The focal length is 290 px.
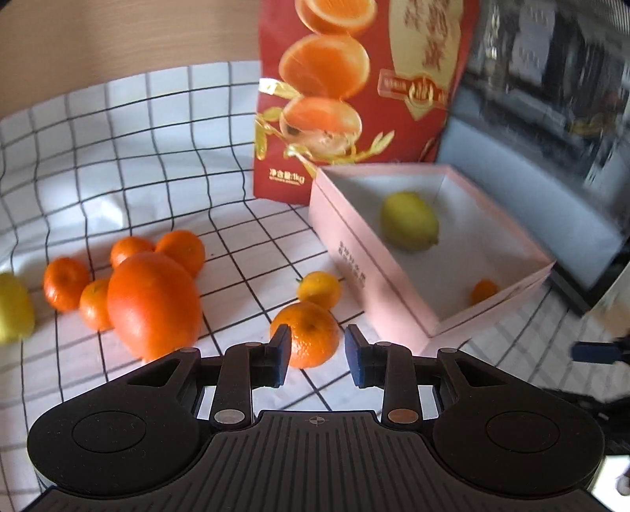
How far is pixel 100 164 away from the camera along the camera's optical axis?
22.3cm

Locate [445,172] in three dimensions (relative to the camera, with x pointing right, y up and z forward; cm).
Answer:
(17.5, 11.8, 35.7)

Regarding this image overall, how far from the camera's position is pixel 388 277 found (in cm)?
21.0

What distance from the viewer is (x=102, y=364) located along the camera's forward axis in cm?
17.1

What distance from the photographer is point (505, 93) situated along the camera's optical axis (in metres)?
0.316

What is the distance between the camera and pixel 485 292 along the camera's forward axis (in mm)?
251

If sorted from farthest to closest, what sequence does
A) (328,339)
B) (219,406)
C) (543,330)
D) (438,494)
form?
(543,330) > (328,339) > (219,406) > (438,494)

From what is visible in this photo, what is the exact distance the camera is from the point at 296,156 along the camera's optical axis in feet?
1.011

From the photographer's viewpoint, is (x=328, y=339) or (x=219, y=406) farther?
(x=328, y=339)

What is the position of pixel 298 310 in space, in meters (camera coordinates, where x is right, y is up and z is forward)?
(-0.011, -0.033, 0.191)

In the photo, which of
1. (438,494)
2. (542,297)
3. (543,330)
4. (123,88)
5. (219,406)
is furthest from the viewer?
(542,297)

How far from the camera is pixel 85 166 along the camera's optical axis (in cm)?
21.1

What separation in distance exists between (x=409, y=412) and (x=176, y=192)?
0.289 meters

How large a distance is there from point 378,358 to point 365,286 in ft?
0.451

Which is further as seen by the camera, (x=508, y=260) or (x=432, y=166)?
(x=432, y=166)

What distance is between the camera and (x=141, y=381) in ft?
0.231

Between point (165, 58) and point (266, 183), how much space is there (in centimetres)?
19.1

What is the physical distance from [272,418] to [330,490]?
24mm

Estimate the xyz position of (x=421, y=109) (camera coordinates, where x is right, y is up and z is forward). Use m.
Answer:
(0.123, 0.175, 0.296)

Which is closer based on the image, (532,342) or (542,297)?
(532,342)

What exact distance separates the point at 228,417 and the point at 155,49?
0.330m

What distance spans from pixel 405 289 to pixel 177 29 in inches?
13.01

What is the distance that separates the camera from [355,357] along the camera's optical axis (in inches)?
4.24
